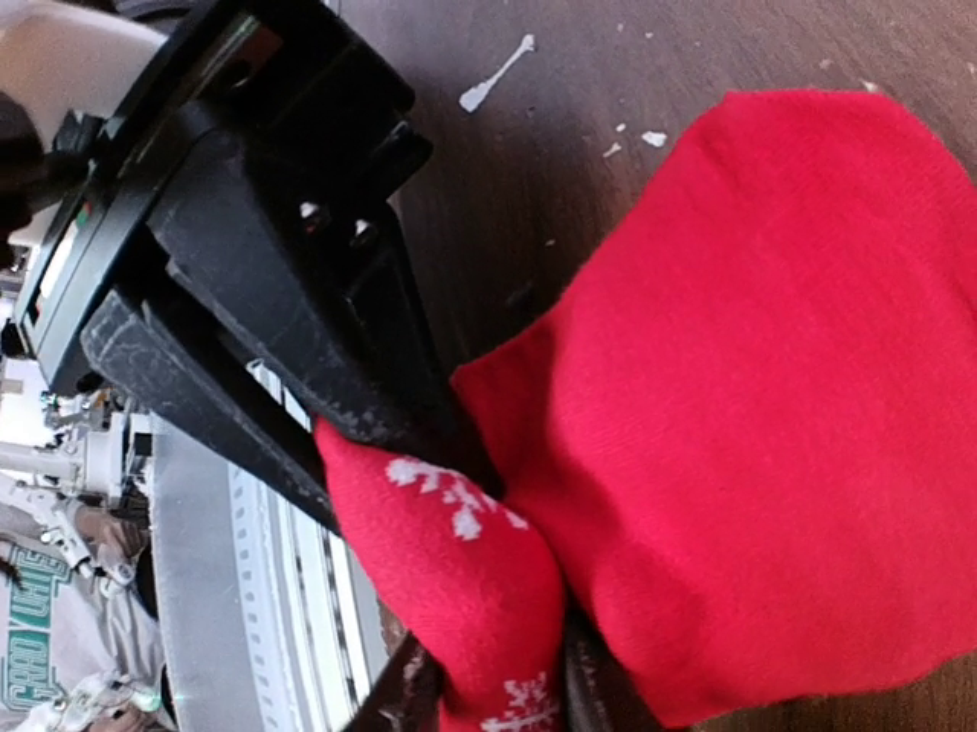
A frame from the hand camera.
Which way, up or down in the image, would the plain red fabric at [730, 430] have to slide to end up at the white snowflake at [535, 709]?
down
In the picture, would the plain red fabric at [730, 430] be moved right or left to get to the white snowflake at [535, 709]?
left
